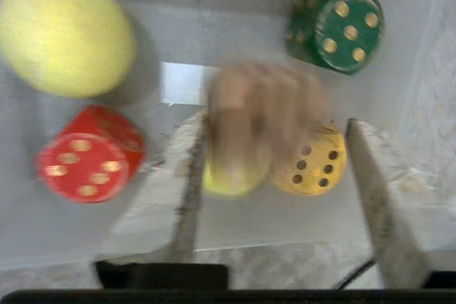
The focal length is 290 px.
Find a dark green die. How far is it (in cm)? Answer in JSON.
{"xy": [336, 27], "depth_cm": 19.1}
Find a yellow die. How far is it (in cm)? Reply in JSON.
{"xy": [315, 164], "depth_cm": 21.5}
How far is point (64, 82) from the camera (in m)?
0.168
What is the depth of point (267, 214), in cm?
30.0
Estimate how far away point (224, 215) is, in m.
0.288
